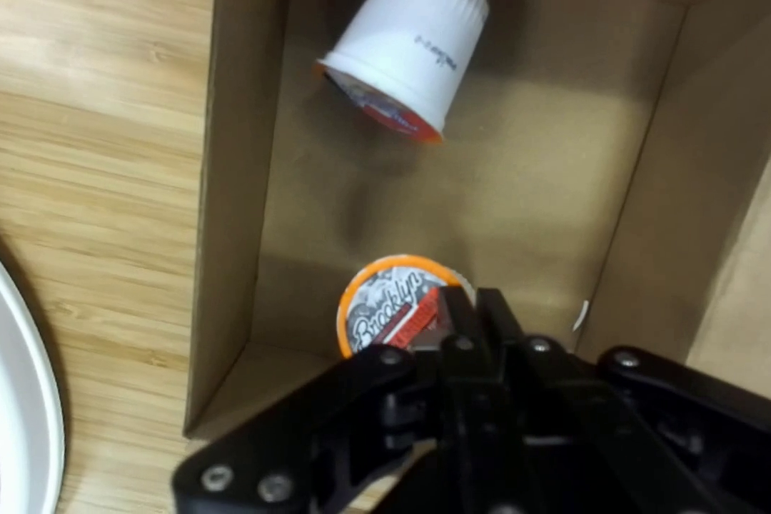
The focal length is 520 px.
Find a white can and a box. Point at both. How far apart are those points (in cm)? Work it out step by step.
White can: pixel (397, 59), depth ≈ 15.2 cm
Box: pixel (622, 190), depth ≈ 20.8 cm
Difference in the image plane ≈ 9.6 cm
Depth difference = 20.8 − 15.2 = 5.6 cm
Total distance = √(difference in the image plane² + depth difference²) = √(9.6² + 5.6²) = 11.1 cm
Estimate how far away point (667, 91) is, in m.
0.193
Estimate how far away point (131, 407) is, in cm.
24.6
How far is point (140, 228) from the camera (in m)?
0.221
